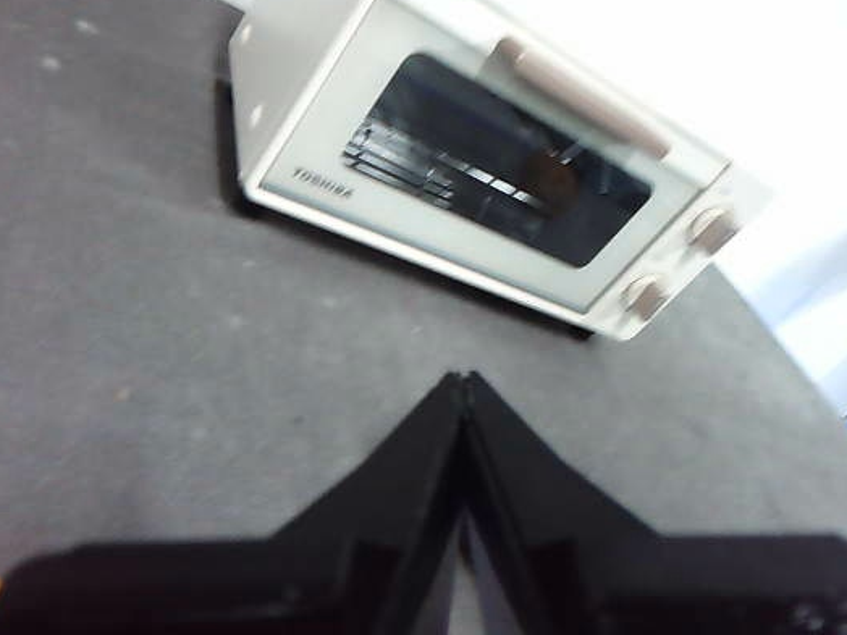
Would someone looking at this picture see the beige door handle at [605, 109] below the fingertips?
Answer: no
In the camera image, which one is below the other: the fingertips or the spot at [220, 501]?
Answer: the spot at [220, 501]
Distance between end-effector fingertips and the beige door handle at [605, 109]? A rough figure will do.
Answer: approximately 13 inches
